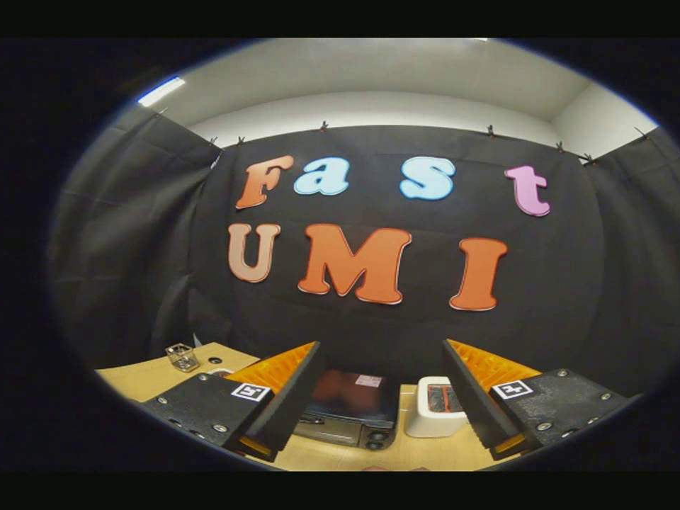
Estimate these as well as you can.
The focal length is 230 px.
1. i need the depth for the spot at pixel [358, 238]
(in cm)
roughly 81.4 cm
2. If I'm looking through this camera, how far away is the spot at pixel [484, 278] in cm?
roughly 66.3 cm
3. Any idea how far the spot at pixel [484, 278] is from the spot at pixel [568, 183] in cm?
roughly 70.3 cm
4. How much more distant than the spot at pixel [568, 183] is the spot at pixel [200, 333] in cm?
roughly 48.0 cm
